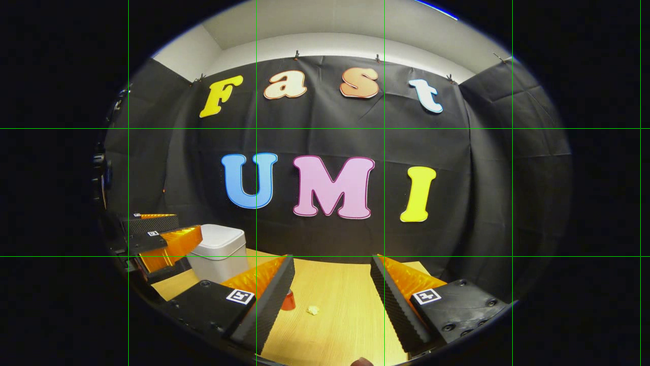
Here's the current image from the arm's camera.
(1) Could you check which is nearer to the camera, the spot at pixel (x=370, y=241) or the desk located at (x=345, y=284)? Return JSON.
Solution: {"answer": "desk located at (x=345, y=284)"}
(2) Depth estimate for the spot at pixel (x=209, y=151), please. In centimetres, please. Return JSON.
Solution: {"answer_cm": 74.9}
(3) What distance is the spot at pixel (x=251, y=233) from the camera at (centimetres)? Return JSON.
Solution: {"answer_cm": 80.3}
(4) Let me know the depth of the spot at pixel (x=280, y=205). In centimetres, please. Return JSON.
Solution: {"answer_cm": 76.4}
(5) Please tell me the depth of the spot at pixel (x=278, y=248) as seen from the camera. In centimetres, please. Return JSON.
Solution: {"answer_cm": 80.3}
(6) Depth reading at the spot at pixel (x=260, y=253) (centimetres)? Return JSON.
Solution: {"answer_cm": 81.3}
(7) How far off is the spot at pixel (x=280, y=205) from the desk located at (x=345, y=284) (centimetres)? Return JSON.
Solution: {"answer_cm": 52.0}
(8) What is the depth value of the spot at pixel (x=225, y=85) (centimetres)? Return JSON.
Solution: {"answer_cm": 69.5}
